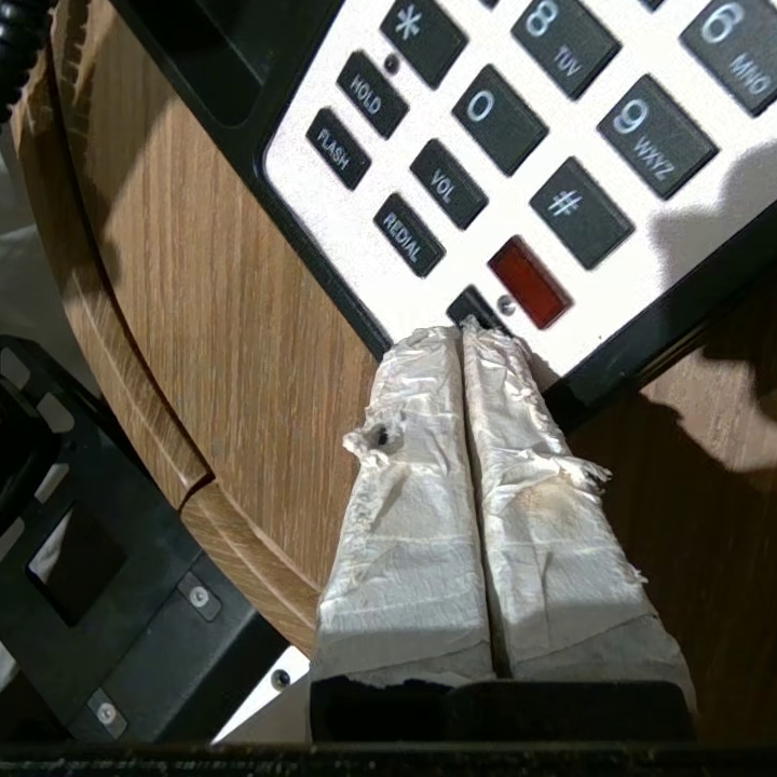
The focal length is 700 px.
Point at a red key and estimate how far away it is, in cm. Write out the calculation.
Location: (530, 283)
Opposite edges: (502, 248), (557, 319)
Apparent size = sqrt((557 - 502)^2 + (319 - 248)^2) = 90 px
Actual size: about 1.5 cm
Depth = focal length * actual size / apparent size = 700 * 1.5 / 90 = 11.7 cm
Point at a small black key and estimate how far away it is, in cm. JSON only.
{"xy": [472, 309], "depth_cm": 12.4}
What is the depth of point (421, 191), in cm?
12.5
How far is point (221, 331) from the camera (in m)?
0.207
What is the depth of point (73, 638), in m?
0.425
